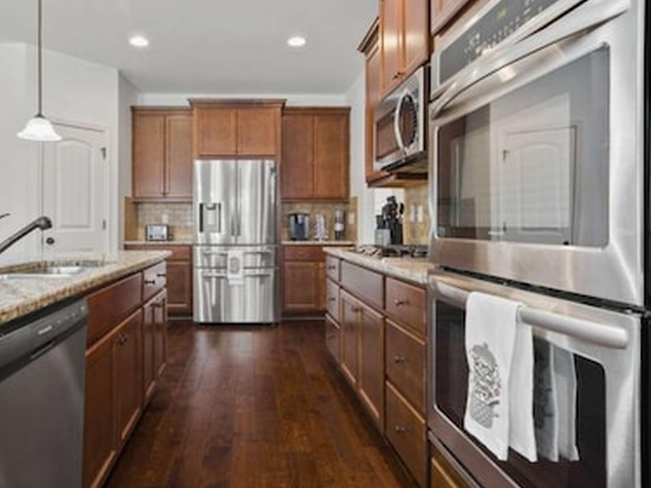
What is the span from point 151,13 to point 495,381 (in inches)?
133

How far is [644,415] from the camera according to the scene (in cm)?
80

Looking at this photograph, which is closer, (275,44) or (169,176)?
(275,44)

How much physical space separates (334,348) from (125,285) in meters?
1.68

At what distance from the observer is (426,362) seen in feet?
5.10

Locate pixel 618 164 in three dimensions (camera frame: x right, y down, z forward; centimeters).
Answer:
(45, -13, 80)

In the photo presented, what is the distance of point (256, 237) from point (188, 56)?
189 centimetres

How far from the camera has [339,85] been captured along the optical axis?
5.07 metres

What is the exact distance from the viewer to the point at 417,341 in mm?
1632

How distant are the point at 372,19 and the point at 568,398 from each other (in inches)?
129

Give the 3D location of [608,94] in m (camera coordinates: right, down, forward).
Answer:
(0.45, -0.25, 0.81)

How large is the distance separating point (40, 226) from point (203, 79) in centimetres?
339

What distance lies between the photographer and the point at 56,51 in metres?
3.74

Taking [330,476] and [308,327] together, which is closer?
[330,476]

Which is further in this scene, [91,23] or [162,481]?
[91,23]

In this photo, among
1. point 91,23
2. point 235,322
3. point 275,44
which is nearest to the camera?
point 91,23

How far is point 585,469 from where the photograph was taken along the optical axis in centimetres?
90

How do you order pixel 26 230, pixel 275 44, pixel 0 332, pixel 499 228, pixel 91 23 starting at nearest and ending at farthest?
pixel 0 332
pixel 499 228
pixel 26 230
pixel 91 23
pixel 275 44

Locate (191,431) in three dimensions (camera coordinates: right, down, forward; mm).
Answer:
(-676, 923, 2125)

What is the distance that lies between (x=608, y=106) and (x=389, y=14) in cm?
187

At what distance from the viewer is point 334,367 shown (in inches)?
130

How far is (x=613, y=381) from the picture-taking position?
2.70ft

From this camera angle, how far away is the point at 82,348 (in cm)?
119
